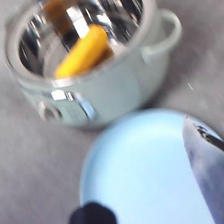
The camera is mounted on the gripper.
The off-center distance of the plate at (147, 170) from the gripper centerline is 3.1 inches to the right.
The Euclidean distance from the gripper fingertips to the yellow-orange corn at (81, 50) is 12.4 inches.
Looking through the wrist camera, the vertical separation between the gripper's forward line and the plate at (147, 170) is 7.2 inches down.
The range from the camera to the plate at (147, 170) is 14.9 inches.
